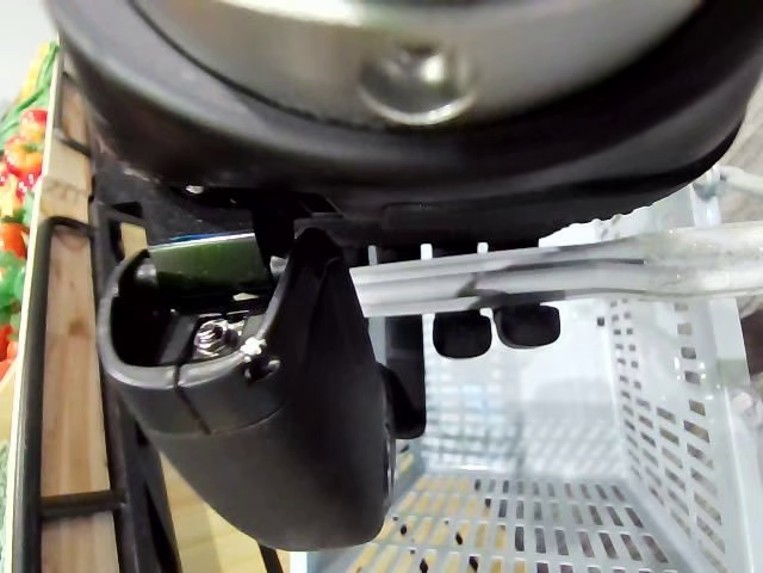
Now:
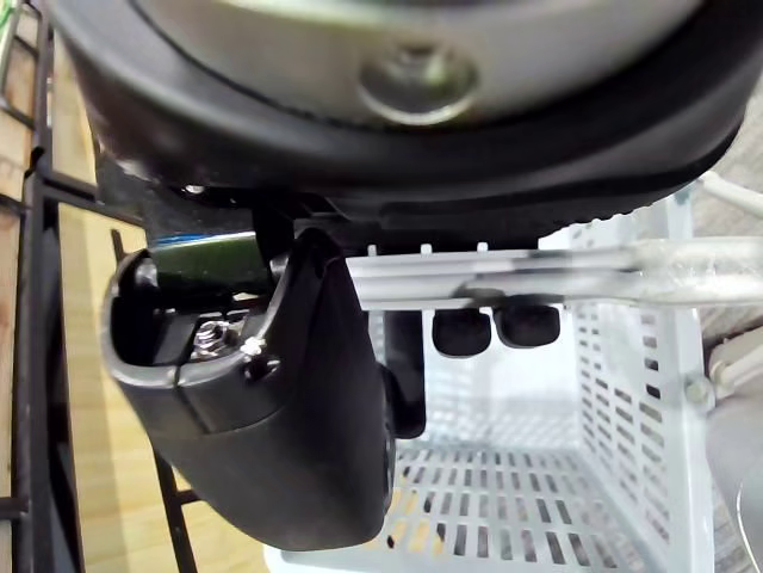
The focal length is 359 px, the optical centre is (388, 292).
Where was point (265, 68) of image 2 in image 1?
on the gripper
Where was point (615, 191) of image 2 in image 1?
on the gripper
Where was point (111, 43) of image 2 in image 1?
on the gripper
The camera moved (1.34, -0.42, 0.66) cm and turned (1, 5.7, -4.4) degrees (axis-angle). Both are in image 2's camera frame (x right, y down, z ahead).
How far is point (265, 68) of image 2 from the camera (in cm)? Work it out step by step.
Same point in image 1: it moves with the camera, so can't triangulate
Depth by eye ≈ 4.3 cm
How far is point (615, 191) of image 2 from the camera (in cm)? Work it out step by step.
Same point in image 1: it moves with the camera, so can't triangulate
Depth by eye ≈ 6.5 cm
